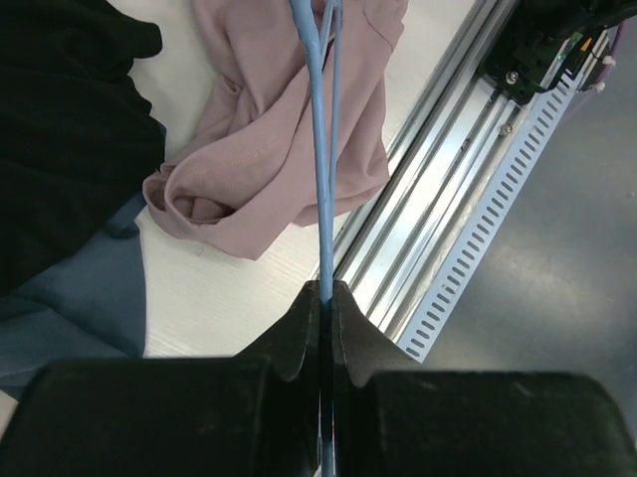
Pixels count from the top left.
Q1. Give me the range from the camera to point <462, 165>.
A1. Maybe 41.7 centimetres.

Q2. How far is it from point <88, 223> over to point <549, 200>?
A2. ~46.8 centimetres

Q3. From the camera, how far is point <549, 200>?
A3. I'd estimate 44.6 centimetres.

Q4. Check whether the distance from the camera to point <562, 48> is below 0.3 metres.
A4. no

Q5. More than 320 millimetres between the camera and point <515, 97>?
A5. yes

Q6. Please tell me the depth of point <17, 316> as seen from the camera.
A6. Point <17, 316> sits about 26.9 centimetres away.

